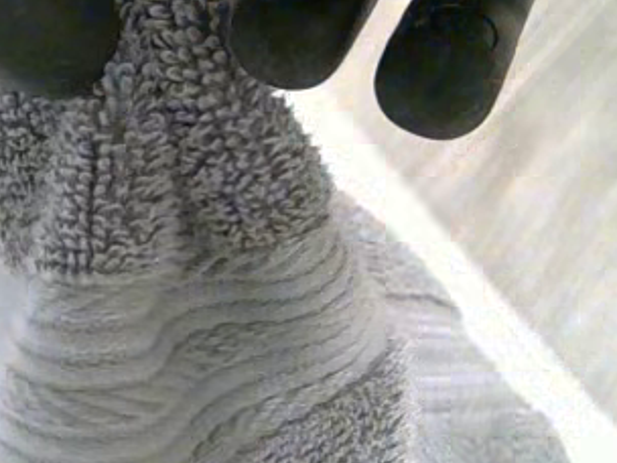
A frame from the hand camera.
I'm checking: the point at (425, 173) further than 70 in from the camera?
no
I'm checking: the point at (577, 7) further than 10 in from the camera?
yes
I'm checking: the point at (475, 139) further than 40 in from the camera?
no
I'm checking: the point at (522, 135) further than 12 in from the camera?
yes
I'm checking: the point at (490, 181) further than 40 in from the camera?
no
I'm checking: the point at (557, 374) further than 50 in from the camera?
no
